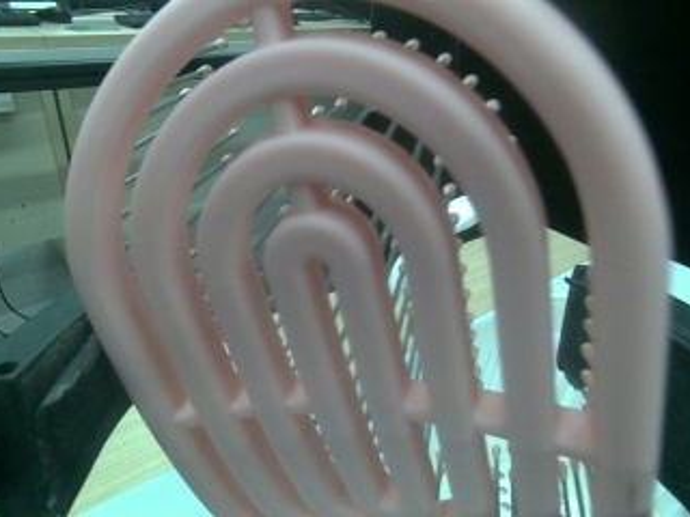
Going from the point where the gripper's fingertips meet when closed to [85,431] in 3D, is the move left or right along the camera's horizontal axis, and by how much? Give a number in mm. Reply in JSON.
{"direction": "left", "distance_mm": 42}

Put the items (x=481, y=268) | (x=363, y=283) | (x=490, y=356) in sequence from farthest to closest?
1. (x=481, y=268)
2. (x=490, y=356)
3. (x=363, y=283)

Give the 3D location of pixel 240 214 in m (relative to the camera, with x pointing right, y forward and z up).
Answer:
(-0.014, 0.062, 0.006)

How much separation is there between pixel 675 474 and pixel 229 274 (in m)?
0.082

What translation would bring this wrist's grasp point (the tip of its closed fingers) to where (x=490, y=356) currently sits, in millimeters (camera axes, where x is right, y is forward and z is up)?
(97, 211, -59)

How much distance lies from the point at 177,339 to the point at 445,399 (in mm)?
40

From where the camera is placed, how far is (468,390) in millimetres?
67

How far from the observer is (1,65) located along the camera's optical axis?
658mm

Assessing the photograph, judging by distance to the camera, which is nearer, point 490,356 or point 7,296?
point 490,356

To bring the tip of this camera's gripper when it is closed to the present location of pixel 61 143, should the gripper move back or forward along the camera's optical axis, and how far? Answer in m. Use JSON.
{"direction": "forward", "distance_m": 0.969}

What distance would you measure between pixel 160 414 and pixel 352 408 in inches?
1.26

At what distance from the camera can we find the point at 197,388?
0.073 m

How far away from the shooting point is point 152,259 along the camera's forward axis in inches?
2.55

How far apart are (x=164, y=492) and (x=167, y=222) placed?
202 mm

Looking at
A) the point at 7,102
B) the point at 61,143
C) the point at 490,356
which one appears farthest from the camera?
the point at 61,143

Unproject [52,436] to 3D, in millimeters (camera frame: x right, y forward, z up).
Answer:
(-42, 64, -26)

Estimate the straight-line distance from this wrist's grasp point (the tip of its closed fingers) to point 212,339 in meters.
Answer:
0.048

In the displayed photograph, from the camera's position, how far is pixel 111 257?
0.066m

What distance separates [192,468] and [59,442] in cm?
2.2

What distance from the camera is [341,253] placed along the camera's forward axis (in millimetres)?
62

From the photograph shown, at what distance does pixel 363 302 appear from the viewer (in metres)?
0.064

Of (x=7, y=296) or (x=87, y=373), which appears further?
(x=7, y=296)

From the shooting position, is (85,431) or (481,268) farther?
(481,268)

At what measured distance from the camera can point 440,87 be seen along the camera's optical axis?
0.056m

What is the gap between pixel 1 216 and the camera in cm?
105.2

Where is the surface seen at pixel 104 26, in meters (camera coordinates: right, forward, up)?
(-0.595, 1.107, 0.575)

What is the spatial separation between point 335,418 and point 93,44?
1209mm
